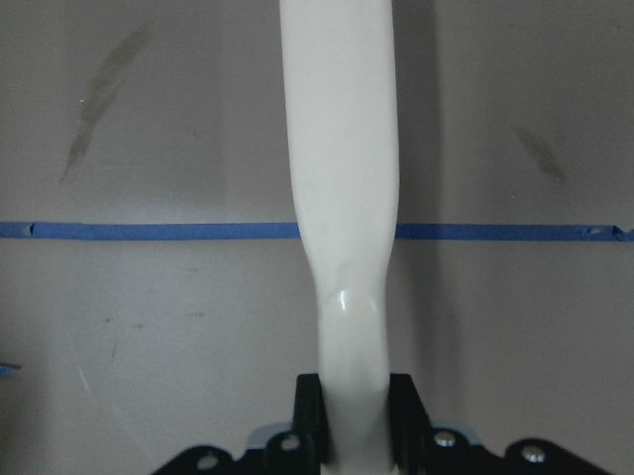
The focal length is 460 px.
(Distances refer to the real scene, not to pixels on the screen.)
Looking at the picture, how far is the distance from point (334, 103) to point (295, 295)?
0.144 meters

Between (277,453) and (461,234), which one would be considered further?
(461,234)

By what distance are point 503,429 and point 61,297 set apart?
0.914 ft

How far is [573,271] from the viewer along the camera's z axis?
281 millimetres

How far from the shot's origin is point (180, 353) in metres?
0.277

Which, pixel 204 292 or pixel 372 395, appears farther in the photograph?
pixel 204 292

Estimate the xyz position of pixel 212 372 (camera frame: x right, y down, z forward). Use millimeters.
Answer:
(-64, 81, 277)

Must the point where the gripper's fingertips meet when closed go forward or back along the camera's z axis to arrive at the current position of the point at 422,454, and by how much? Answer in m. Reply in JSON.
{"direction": "back", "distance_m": 0.048}

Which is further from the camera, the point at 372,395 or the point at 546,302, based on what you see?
the point at 546,302

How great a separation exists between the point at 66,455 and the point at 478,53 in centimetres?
34.7

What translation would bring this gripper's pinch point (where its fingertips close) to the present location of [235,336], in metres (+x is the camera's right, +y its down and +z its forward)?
(-0.062, 0.002, 0.116)

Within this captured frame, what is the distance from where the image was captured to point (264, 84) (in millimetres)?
276

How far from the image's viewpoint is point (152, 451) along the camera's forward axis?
0.907 feet

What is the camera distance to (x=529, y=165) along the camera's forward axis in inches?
10.99

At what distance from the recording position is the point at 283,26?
0.549ft

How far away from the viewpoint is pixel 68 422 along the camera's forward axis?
0.906 ft

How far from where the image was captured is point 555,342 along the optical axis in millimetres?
280

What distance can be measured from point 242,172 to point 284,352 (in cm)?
11.1

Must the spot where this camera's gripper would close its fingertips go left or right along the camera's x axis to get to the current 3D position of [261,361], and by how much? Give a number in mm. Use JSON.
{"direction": "left", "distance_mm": 47}

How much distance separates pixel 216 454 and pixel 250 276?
0.172m

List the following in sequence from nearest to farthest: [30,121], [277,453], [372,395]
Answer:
[277,453] < [372,395] < [30,121]

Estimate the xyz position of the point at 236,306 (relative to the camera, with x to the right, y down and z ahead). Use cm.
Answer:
(-5.0, 4.1, 27.6)

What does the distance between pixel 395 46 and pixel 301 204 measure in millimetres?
164

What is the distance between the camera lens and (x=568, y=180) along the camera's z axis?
280 mm

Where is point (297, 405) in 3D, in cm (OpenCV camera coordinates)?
(-0.6, 4.9, 13.6)

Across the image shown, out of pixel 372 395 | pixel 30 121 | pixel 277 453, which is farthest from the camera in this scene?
pixel 30 121

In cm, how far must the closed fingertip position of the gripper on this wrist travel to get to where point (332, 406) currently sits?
1.7
